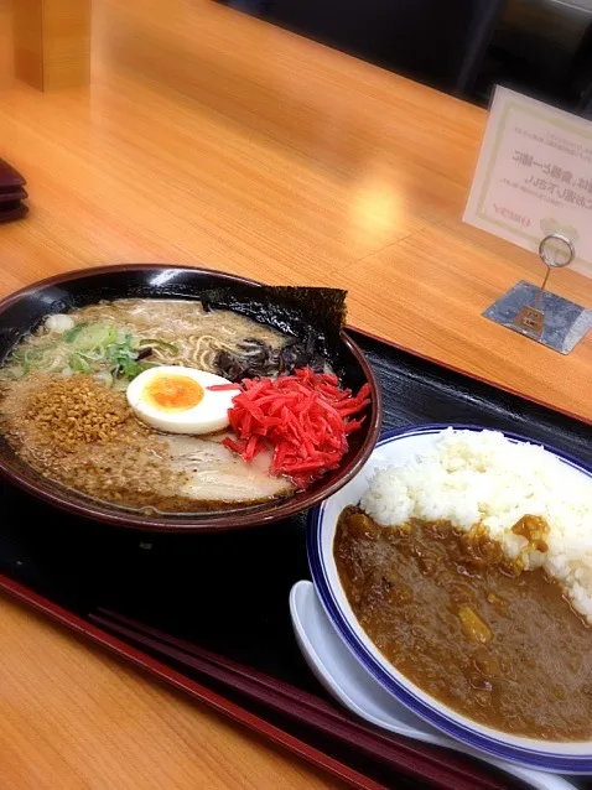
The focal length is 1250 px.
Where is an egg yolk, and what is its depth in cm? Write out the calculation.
Pixel: (174, 393)
Edge pixels: (144, 391), (202, 394)
Size in pixels = sqrt((202 - 144)**2 + (394 - 391)**2) = 58 px
Real size ~ 3.1 cm
Depth = focal length * real size / size in pixels = 1250 * 3.1 / 58 = 66.8 cm
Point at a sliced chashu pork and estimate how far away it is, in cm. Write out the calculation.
Pixel: (223, 472)
Edge pixels: (170, 455), (290, 493)
Size in pixels = sqrt((290 - 170)**2 + (493 - 455)**2) = 126 px
Real size ~ 6.3 cm
Depth = focal length * real size / size in pixels = 1250 * 6.3 / 126 = 62.5 cm
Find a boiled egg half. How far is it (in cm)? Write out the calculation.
Pixel: (181, 400)
Edge pixels: (128, 393), (230, 406)
Size in pixels = sqrt((230 - 128)**2 + (406 - 393)**2) = 103 px
Real size ~ 5.5 cm
Depth = focal length * real size / size in pixels = 1250 * 5.5 / 103 = 66.7 cm
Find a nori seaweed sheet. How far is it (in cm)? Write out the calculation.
Pixel: (289, 312)
Edge pixels: (201, 291), (343, 326)
Size in pixels = sqrt((343 - 201)**2 + (326 - 291)**2) = 146 px
Real size ~ 8.5 cm
Depth = focal length * real size / size in pixels = 1250 * 8.5 / 146 = 72.8 cm
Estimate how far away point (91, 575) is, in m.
0.61
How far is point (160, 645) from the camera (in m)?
0.59
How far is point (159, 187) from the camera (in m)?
0.95
